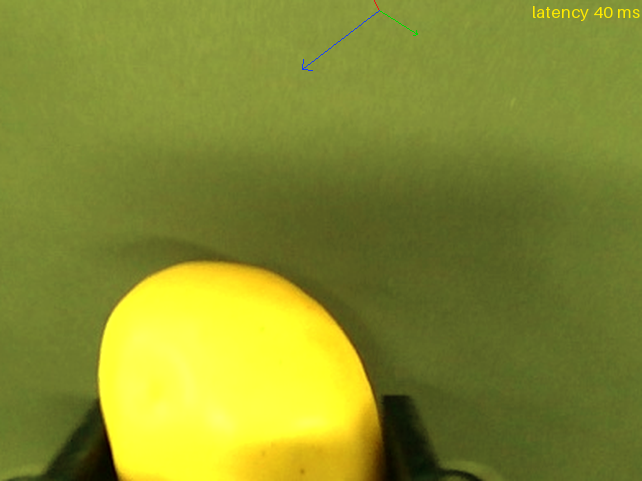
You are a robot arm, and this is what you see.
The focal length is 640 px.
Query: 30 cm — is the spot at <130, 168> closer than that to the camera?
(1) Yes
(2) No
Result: 1
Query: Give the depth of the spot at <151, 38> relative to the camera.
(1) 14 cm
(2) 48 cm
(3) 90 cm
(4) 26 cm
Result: 1
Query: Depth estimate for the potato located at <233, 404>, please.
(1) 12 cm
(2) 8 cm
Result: 1
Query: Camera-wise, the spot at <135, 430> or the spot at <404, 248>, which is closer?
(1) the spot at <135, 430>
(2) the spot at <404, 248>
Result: 1
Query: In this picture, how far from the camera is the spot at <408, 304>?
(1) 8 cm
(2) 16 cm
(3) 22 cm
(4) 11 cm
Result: 2
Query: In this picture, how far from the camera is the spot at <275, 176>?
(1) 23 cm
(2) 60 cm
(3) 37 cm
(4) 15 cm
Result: 4
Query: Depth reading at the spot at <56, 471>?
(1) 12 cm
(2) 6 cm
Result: 1
